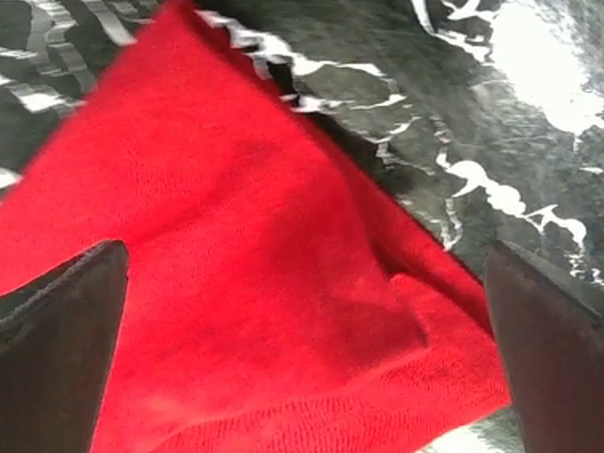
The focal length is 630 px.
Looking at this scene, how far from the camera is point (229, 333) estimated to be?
0.755ft

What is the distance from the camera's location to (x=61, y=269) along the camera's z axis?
126mm

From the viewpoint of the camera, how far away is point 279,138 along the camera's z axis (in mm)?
193

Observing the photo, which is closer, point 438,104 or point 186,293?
point 438,104

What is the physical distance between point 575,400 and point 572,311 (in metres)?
0.014

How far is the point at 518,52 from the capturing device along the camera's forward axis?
0.176 metres

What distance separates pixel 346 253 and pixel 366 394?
70 mm

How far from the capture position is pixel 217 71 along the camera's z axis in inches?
7.24

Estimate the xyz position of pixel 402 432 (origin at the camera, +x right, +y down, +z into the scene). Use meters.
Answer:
(0.041, 0.084, 0.262)

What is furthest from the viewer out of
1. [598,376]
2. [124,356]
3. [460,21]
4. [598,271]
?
[124,356]

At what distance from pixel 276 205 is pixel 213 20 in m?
0.061

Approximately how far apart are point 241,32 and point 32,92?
72 mm

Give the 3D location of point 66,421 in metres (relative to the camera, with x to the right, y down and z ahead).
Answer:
(-0.042, 0.035, 0.115)

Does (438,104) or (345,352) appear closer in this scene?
(438,104)

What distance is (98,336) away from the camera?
0.433 feet

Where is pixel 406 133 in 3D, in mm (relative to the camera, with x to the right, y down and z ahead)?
(33, -29, 194)

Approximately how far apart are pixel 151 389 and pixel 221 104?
11.8 cm

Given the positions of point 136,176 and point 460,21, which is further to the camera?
point 136,176

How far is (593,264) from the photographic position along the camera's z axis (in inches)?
8.47

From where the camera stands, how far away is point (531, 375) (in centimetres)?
11.9

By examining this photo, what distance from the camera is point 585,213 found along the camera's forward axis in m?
0.204

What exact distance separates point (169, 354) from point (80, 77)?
105 millimetres

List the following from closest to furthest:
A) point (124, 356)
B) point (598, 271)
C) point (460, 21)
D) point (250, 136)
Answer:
point (460, 21) → point (250, 136) → point (598, 271) → point (124, 356)
